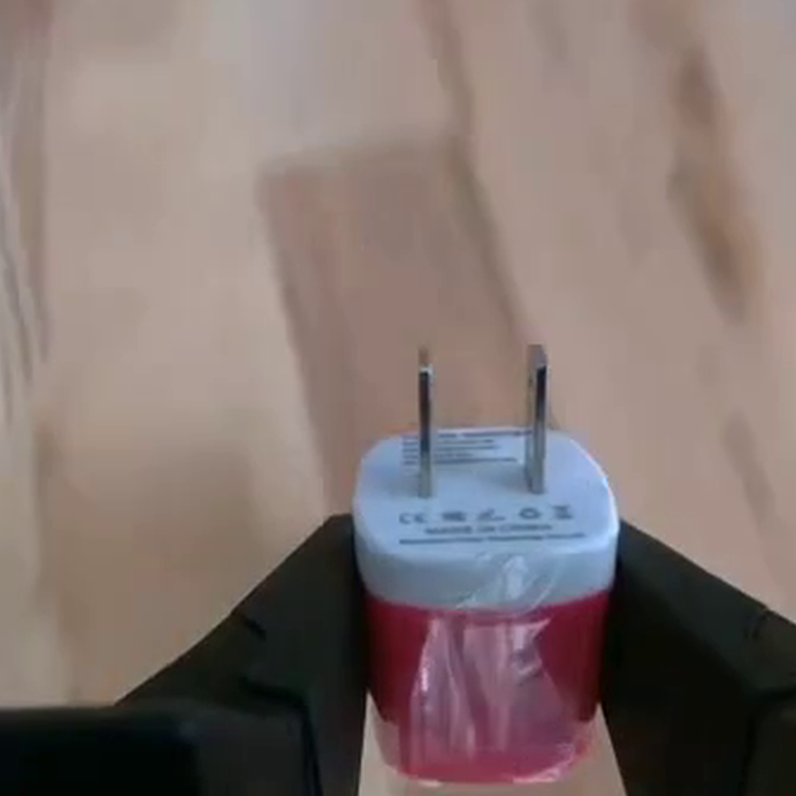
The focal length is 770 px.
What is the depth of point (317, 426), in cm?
13.6
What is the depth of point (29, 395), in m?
0.136
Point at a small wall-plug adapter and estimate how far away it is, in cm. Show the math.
Pixel: (485, 519)
Edges: (483, 428), (498, 780)
Size in pixels = √((498 - 483)² + (780 - 428)²) = 352 px
True size ≈ 4.2 cm
Distance = focal length · true size / size in pixels = 770 · 4.2 / 352 = 9.2 cm
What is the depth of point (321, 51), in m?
0.144
